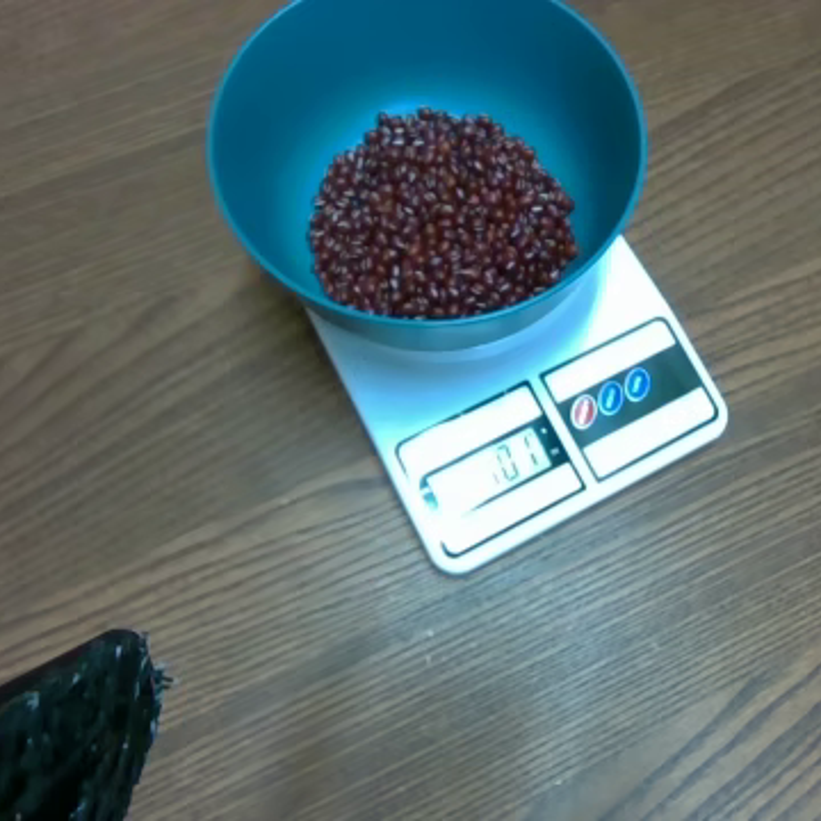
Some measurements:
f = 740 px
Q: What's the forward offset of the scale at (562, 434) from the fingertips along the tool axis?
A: 8.8 inches
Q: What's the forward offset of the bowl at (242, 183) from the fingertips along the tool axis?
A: 8.9 inches
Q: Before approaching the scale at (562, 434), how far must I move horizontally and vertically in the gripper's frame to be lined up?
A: Right 0.8 inches / down 3.3 inches
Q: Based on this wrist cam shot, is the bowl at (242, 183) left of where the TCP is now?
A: Yes
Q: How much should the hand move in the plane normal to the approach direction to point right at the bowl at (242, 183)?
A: Left 4.2 inches / up 1.0 inches
